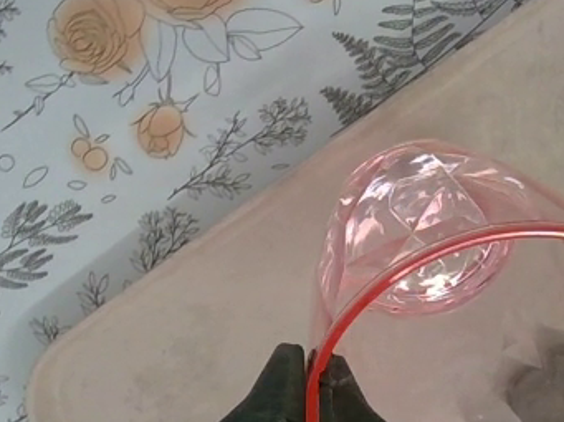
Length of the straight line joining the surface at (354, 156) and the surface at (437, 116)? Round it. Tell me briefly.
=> 0.03 m
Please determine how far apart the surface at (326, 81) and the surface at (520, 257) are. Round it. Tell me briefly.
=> Looks like 0.09 m.
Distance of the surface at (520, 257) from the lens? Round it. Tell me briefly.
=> 0.22 m.
